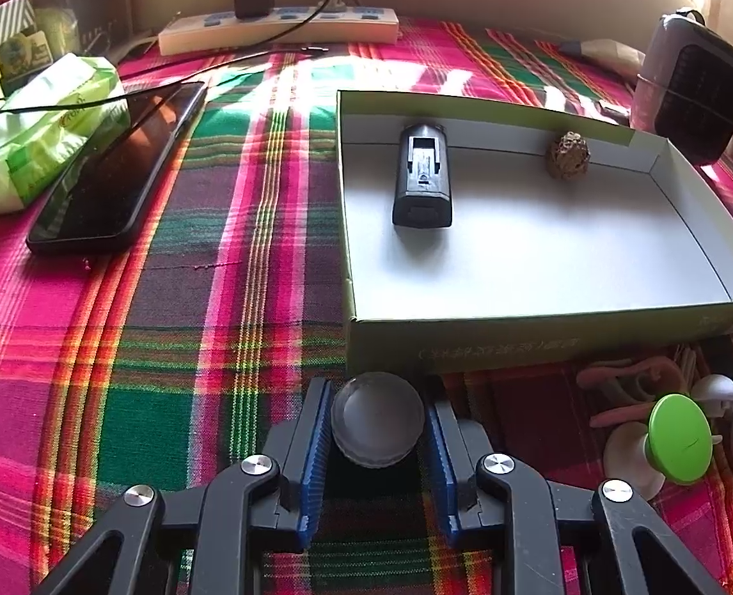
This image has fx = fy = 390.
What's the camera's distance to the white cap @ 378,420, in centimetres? 10.7
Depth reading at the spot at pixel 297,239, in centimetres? 16.9
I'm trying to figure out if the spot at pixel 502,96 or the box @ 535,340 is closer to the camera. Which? box @ 535,340
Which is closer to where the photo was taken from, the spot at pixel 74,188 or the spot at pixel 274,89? spot at pixel 74,188
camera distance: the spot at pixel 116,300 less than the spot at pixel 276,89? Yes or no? yes
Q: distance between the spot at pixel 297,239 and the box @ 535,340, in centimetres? 10.6
